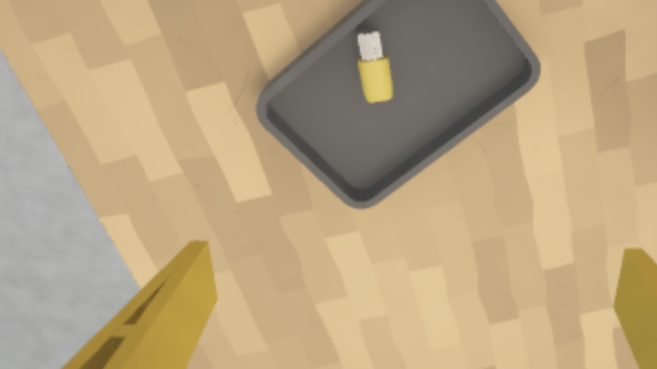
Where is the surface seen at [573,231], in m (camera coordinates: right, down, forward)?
(0.168, 0.033, 0.371)

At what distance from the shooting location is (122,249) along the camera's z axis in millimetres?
400

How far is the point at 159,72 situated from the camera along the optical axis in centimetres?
33.5

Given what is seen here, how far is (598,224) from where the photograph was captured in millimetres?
367

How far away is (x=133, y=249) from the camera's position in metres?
0.40

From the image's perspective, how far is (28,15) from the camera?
0.32 meters

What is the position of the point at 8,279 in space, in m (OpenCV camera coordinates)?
(-0.821, 0.242, 1.644)

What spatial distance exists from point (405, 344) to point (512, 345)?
8.2 cm

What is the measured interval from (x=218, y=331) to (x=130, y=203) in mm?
116

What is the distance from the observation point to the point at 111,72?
0.34 meters

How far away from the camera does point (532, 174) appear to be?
0.35 m

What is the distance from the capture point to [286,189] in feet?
1.21
